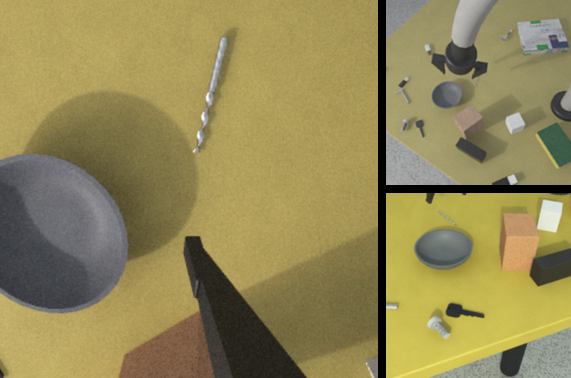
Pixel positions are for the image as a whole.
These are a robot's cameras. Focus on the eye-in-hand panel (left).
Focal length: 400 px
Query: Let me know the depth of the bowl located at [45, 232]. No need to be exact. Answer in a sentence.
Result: It's about 227 millimeters away.
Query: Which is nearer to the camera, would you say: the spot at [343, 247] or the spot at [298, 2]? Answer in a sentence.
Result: The spot at [298, 2] is in front.
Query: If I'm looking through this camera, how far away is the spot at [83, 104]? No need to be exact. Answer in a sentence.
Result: I'd say 206 millimeters.
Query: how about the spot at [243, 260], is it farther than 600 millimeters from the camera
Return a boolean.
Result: False
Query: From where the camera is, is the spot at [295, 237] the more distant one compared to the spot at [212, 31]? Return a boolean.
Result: True
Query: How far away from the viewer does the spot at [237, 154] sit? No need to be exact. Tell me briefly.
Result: Close to 213 millimeters.
